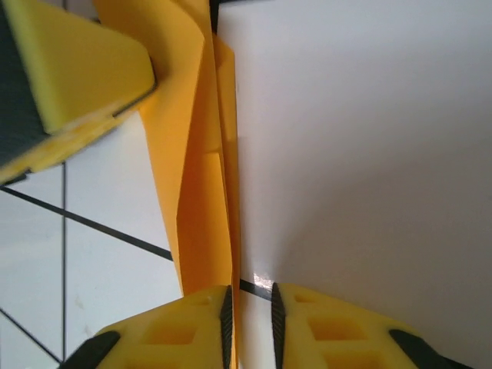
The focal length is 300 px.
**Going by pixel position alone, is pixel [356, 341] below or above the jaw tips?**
Below

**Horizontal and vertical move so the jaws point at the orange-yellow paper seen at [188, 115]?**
Left by 2.2 centimetres, up by 4.7 centimetres

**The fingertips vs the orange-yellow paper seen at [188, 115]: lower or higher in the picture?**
Lower

